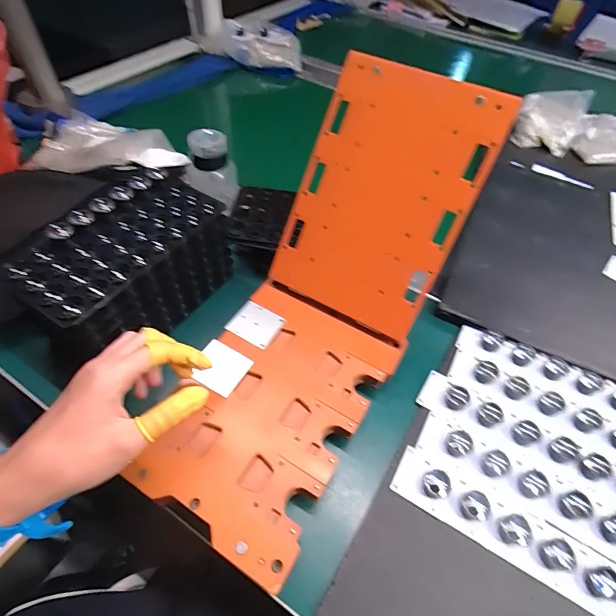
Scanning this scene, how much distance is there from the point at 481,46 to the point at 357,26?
0.39 meters

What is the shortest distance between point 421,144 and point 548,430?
0.30 meters

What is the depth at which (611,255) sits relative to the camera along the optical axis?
50.3 centimetres

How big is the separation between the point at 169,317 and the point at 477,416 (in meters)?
0.33

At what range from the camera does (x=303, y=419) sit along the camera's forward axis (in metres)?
0.34

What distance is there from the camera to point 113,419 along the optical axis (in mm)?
255

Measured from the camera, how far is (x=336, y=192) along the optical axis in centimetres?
37.0

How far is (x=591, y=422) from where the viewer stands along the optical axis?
14.25 inches

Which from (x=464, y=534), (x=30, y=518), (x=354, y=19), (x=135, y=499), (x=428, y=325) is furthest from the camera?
(x=354, y=19)

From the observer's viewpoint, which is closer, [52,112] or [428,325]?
[428,325]

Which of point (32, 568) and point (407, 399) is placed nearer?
point (407, 399)

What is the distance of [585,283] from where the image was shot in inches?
19.12

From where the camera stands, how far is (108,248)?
13.71 inches

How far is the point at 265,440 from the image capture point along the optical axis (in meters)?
0.32

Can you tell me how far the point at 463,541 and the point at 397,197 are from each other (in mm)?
304

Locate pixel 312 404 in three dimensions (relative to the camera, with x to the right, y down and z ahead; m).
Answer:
(0.004, 0.089, 0.344)

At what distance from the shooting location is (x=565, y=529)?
0.32 meters

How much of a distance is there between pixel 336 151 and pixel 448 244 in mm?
141

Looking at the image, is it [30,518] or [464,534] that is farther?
[464,534]

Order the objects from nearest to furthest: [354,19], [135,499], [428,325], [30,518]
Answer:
[30,518], [428,325], [135,499], [354,19]

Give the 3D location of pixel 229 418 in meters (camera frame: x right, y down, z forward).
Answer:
(-0.070, 0.098, 0.332)

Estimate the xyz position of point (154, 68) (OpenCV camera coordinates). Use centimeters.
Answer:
(-33.7, -52.7, 82.0)

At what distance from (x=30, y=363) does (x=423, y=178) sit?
1.422 ft
